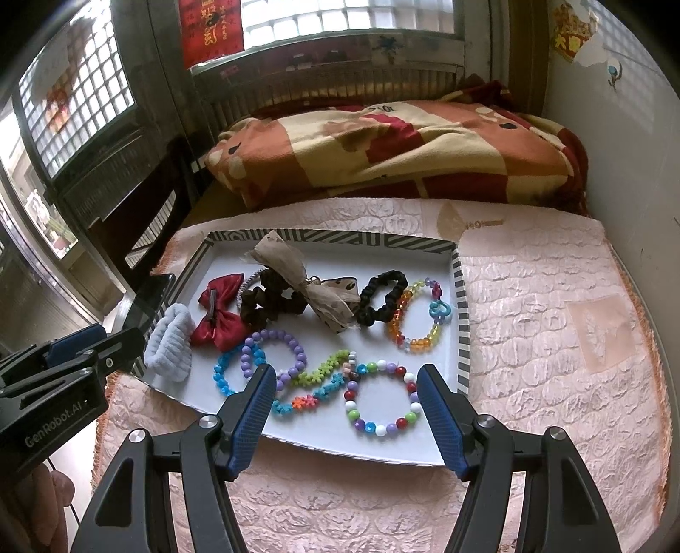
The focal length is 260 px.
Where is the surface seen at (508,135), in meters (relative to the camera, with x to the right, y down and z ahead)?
(0.249, -0.249, 0.276)

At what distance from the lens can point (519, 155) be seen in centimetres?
25.9

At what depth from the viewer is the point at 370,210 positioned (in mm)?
330

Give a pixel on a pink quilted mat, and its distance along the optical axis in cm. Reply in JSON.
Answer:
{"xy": [552, 340], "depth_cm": 21.8}

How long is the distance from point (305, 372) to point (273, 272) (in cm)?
9.8

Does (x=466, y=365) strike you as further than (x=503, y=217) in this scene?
No

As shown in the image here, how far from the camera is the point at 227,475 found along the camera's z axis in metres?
0.056

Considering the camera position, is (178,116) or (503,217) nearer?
(503,217)

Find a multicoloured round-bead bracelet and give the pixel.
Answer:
[382, 400]

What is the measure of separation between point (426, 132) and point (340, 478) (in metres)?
0.416

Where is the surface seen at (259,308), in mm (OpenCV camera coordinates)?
(-86, 7, 263)

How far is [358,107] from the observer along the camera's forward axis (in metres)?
0.425

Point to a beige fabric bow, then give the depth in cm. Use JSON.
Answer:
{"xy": [314, 289], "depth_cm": 24.1}

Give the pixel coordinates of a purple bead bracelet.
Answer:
[272, 353]

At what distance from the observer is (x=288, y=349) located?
0.823ft

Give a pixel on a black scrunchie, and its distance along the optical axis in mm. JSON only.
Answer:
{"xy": [380, 297], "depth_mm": 272}

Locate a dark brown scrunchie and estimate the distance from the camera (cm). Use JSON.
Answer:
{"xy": [272, 302], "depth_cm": 25.8}

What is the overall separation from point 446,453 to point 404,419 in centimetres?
13.3

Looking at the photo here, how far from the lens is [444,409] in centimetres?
7.8

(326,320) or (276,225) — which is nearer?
(326,320)

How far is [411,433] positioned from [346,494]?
0.074 meters

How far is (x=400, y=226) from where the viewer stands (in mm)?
324

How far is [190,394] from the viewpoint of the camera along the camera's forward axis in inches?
9.02
